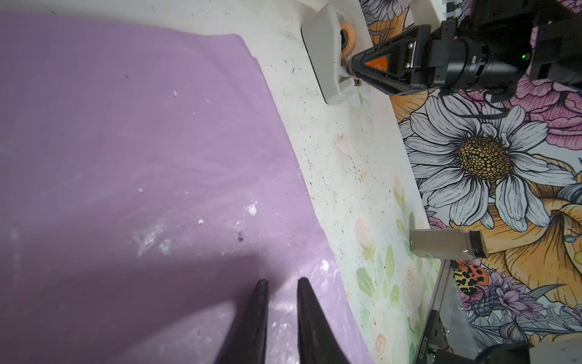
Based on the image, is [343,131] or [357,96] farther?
[357,96]

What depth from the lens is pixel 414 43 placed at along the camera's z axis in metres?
0.244

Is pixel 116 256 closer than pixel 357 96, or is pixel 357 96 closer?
pixel 116 256

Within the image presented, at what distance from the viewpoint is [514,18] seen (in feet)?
0.802

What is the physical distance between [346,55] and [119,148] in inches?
12.09

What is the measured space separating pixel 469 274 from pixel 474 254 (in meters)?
0.300

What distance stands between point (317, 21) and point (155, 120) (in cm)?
29.4

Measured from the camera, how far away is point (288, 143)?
0.404ft

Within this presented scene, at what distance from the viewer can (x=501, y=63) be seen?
0.249 metres

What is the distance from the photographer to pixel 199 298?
0.246 feet

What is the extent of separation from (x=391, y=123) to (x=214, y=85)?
0.489m

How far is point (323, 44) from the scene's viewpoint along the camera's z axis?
0.287 metres

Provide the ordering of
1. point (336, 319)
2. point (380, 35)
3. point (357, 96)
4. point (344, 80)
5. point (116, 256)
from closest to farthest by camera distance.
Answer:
point (116, 256) < point (336, 319) < point (344, 80) < point (357, 96) < point (380, 35)

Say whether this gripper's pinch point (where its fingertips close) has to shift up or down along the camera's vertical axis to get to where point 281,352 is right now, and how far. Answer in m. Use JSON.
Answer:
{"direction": "down", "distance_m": 0.025}

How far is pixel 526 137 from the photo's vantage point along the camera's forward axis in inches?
16.90

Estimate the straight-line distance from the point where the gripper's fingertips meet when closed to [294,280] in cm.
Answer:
1.3

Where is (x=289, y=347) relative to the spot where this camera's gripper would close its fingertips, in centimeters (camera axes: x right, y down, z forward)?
(0.4, 2.5, 0.2)

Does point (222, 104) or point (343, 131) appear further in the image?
point (343, 131)

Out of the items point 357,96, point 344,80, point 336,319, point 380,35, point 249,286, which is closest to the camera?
point 249,286

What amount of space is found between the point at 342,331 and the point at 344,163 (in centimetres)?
22.3

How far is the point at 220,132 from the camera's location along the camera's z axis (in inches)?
3.70

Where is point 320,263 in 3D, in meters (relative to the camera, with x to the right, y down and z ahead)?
(0.021, 0.048, 0.118)

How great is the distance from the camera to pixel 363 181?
33.7 centimetres

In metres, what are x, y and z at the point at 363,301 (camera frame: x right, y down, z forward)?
(0.106, 0.156, 0.270)

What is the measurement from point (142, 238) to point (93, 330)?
2.4cm

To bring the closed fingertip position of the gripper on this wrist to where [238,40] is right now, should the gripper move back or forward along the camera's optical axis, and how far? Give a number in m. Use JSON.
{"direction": "forward", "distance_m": 0.019}

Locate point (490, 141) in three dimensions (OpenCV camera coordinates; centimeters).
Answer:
(47.2, -7.1, 46.7)
